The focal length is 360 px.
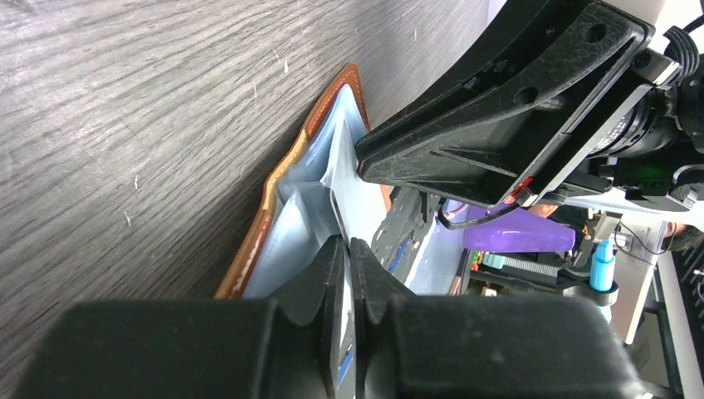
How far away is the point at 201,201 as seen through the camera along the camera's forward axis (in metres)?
0.109

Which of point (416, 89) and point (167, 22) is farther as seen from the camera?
point (416, 89)

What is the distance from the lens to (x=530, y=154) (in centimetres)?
17.3

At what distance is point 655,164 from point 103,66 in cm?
30.6

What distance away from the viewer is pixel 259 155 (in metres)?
0.130

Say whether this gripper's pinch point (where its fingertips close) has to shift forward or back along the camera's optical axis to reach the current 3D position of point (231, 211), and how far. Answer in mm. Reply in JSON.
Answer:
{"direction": "back", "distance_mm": 28}

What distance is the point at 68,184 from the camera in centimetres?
7.6

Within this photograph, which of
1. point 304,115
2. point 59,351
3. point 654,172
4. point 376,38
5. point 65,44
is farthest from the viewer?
point 654,172

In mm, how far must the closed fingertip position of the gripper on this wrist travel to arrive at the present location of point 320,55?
81

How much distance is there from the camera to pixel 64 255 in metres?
0.077

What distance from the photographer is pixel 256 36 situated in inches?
4.63

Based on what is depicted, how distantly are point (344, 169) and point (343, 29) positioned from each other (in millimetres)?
67

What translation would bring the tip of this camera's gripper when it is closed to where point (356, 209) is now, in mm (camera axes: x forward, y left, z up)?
(22, -5, 14)

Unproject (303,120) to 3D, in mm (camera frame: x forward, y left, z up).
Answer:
(150, 20, 34)

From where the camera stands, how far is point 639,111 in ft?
0.614

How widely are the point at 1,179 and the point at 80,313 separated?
53 millimetres

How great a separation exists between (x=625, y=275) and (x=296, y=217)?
1.016 meters

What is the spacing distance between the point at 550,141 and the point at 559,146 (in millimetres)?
19

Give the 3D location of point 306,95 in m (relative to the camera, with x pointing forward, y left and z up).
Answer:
(0.150, 0.019, 0.044)

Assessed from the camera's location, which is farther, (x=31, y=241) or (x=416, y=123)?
(x=416, y=123)

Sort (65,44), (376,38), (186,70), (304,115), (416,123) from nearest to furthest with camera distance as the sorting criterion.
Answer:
(65,44)
(186,70)
(304,115)
(416,123)
(376,38)

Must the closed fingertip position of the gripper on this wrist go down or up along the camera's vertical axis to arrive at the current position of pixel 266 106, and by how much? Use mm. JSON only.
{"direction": "up", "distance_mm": 52}

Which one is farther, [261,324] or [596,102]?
[596,102]

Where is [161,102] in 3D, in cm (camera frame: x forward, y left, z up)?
(9.1, 4.9, 2.5)

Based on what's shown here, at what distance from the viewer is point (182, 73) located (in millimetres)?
95

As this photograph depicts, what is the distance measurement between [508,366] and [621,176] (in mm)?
296

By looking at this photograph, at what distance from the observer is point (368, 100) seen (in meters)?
0.205
